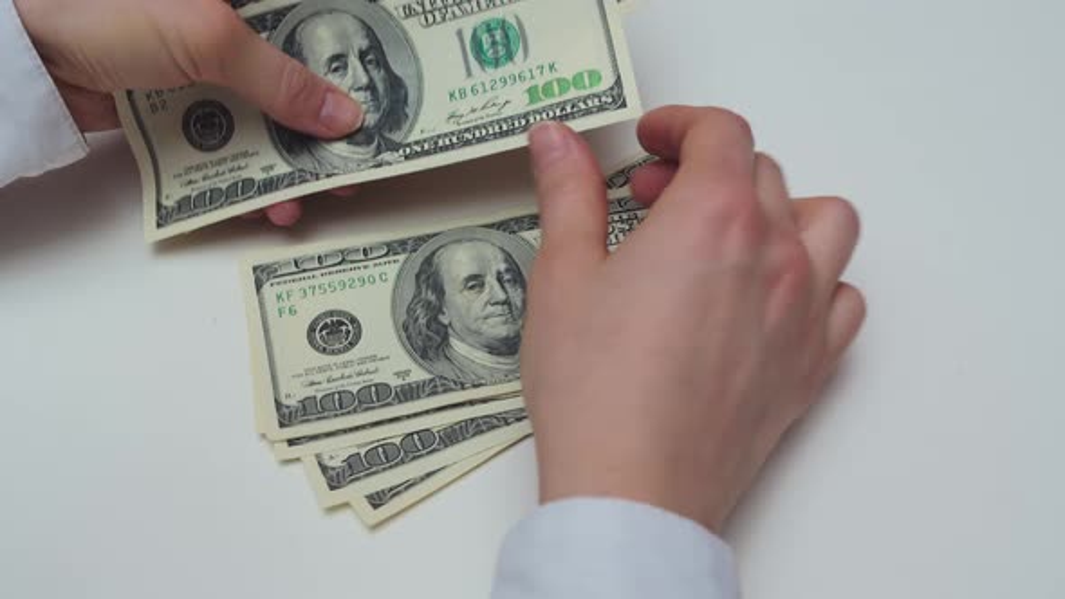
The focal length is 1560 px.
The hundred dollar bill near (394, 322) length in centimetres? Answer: 15.0
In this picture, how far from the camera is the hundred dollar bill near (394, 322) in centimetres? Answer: 55.7
